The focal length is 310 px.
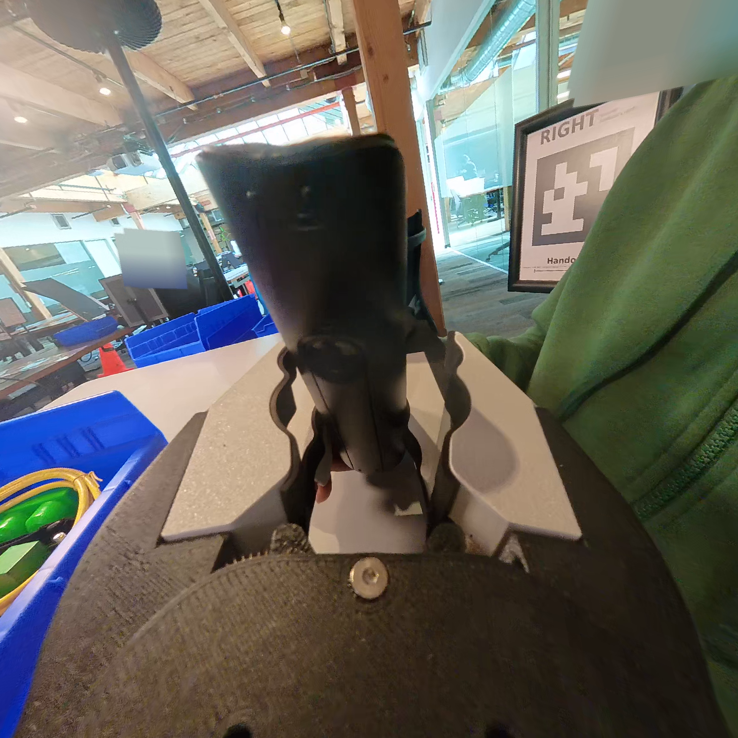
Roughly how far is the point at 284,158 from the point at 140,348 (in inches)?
35.46

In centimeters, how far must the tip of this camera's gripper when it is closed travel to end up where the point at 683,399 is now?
17.2

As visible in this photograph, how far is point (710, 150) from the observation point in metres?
0.20

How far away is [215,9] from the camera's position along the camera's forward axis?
3.09 metres

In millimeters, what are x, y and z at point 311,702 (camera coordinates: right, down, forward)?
(-7, 42, 39)

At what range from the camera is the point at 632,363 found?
0.651 ft

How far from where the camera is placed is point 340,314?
8.7 cm

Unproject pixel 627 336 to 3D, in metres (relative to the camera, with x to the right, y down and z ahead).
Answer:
(0.170, -0.021, 0.204)

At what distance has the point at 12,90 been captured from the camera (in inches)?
135.28

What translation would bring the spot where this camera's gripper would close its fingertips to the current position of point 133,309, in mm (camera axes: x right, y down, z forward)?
(-1442, -344, 1741)

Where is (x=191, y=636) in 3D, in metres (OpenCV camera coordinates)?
(-0.025, 0.038, 0.044)

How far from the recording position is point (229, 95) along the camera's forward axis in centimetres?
489.0

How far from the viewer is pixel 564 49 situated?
3038mm

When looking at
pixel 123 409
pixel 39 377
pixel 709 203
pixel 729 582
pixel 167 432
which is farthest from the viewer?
pixel 39 377

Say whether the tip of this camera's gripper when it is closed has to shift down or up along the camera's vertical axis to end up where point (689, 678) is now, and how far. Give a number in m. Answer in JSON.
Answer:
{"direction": "down", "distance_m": 0.060}

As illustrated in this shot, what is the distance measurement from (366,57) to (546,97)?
1.70 m

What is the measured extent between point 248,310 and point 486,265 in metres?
4.06

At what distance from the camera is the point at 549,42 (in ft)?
6.94

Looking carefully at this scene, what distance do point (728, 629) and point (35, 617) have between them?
32.8cm

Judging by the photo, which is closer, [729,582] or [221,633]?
[221,633]

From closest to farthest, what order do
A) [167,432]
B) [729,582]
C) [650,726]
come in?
[650,726] → [729,582] → [167,432]

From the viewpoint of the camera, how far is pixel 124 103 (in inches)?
181.85

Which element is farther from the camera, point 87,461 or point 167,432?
point 167,432

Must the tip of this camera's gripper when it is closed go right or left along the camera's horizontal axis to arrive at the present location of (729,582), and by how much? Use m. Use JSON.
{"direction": "right", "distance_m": 0.152}

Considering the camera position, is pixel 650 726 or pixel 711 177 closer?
pixel 650 726

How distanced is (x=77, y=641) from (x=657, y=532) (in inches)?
8.78

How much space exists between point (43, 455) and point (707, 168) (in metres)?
0.56
